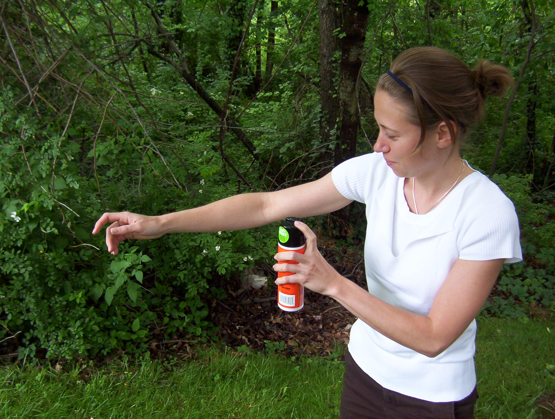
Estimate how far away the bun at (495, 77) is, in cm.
122.0
